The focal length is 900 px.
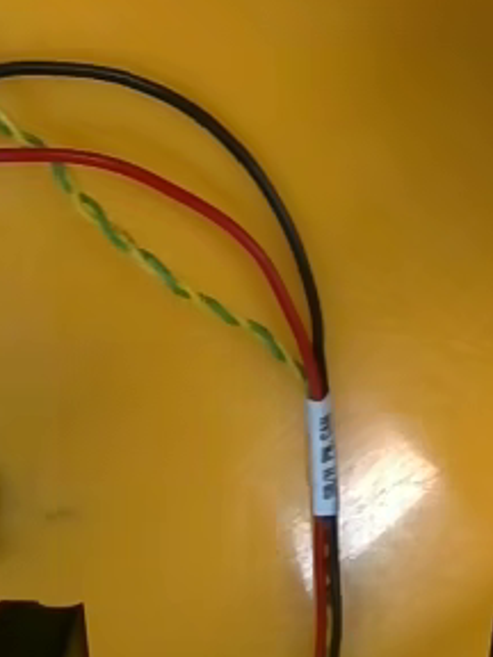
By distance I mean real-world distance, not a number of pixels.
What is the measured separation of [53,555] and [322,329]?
0.211ft

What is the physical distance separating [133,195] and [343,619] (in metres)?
0.094

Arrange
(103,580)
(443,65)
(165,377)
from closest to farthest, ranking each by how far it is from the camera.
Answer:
(443,65), (165,377), (103,580)

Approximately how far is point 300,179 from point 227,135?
0.013 m

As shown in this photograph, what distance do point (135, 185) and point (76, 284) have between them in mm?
19

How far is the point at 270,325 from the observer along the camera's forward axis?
0.142m

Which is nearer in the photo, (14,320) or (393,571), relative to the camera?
(14,320)

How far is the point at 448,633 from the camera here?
18.1cm

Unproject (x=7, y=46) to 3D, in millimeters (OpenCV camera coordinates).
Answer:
(-32, -38, 119)

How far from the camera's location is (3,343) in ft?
0.469

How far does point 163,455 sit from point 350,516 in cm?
3.5

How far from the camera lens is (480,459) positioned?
0.159 meters

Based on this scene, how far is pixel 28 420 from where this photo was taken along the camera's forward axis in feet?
0.495

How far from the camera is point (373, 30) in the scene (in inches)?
4.67

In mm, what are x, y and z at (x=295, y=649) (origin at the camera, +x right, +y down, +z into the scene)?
(10, 60, 181)

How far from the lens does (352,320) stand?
14.3 centimetres

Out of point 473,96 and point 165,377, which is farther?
point 165,377

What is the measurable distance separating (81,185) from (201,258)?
2.1cm

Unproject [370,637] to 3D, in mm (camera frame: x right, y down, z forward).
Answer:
(24, 58, 180)

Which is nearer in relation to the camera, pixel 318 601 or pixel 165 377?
pixel 165 377

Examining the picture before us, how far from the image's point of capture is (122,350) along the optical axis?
144mm

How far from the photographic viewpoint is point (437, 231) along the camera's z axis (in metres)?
0.135

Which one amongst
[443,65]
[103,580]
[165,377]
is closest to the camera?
[443,65]
